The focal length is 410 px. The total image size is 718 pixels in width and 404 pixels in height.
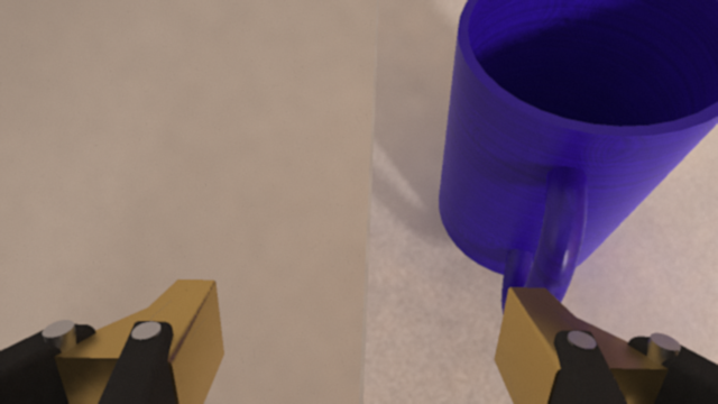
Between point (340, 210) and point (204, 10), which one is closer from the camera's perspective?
point (340, 210)

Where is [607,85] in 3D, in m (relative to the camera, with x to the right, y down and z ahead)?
(0.099, -0.046, 0.163)

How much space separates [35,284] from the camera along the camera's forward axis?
42.34 inches

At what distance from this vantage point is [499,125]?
113 millimetres

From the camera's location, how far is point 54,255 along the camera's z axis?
1.11 m

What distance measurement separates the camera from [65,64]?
60.55 inches

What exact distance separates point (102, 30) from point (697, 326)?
6.551ft

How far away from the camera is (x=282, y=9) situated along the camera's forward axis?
5.128 feet

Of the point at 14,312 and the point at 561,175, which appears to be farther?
the point at 14,312

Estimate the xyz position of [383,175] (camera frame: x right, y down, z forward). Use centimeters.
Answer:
(1.3, -1.4, 21.6)

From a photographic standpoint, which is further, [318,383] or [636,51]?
[318,383]

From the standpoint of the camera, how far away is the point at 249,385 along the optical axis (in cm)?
89.0

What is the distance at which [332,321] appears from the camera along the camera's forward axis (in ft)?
3.09

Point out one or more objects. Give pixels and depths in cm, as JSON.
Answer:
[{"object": "mug", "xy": [533, 146], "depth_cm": 11.0}]

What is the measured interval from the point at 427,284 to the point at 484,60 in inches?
3.83

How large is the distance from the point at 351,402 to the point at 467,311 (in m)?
0.77

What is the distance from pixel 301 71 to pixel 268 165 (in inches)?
15.33

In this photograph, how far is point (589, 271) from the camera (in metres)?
0.18
